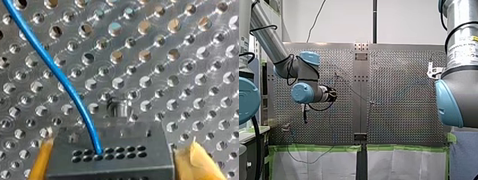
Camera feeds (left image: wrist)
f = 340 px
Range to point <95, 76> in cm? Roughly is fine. 25
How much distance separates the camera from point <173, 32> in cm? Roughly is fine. 23
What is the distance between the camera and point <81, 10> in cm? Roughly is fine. 23
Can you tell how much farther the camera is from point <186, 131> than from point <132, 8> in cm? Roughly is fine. 4
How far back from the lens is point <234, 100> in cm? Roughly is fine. 26
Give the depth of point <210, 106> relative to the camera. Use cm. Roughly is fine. 26
